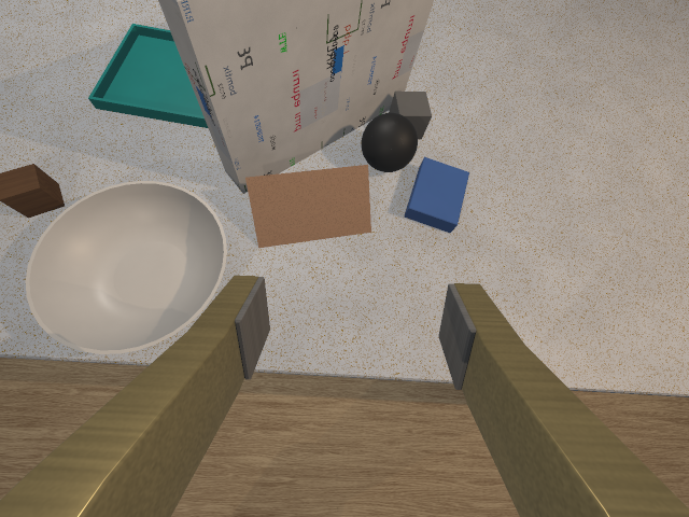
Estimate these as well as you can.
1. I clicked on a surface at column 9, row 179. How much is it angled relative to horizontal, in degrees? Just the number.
0
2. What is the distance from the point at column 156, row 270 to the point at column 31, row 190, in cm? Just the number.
14.0
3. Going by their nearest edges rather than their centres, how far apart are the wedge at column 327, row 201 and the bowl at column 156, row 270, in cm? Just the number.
3.6
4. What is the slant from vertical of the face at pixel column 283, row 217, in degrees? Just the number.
47
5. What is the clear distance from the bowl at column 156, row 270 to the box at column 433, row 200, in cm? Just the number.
19.9
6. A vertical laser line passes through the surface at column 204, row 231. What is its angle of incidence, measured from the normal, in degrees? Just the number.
47
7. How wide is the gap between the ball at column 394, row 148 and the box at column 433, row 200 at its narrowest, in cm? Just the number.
1.4
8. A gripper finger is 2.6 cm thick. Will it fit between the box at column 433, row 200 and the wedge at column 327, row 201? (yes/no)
Yes.
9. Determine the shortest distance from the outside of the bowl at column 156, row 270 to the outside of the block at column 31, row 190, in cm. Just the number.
4.7
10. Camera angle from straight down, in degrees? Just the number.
22
